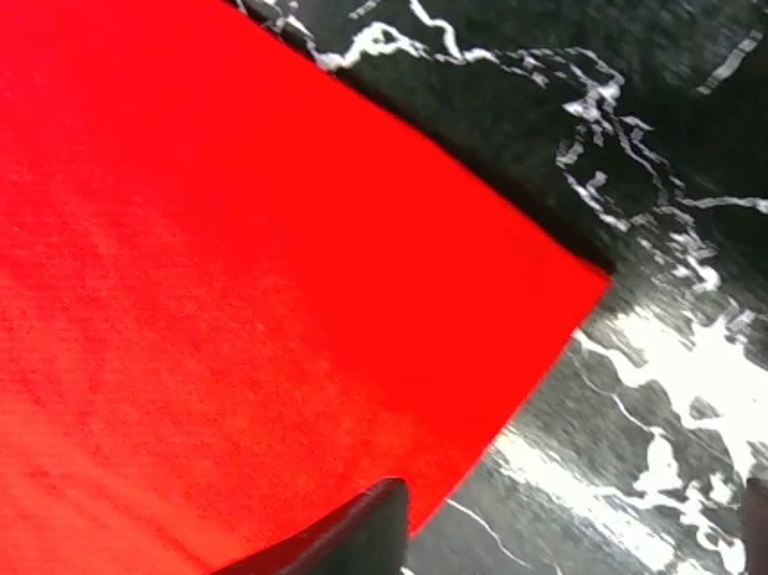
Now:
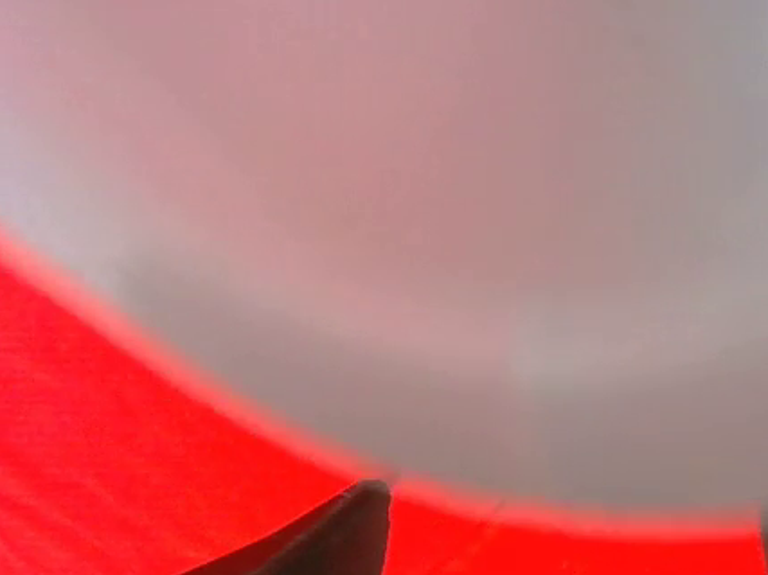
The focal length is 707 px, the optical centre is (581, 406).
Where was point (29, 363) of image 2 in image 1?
out of view
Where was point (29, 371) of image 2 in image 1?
out of view
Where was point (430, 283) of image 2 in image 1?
out of view
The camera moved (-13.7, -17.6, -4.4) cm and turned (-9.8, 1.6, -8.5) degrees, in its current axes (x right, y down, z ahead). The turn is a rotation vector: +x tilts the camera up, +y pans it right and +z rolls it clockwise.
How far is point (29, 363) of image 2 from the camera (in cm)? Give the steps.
In image 1: out of view, so can't triangulate
Estimated depth ≈ 25.1 cm
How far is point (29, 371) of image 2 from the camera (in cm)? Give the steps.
In image 1: out of view, so can't triangulate
Estimated depth ≈ 25.3 cm
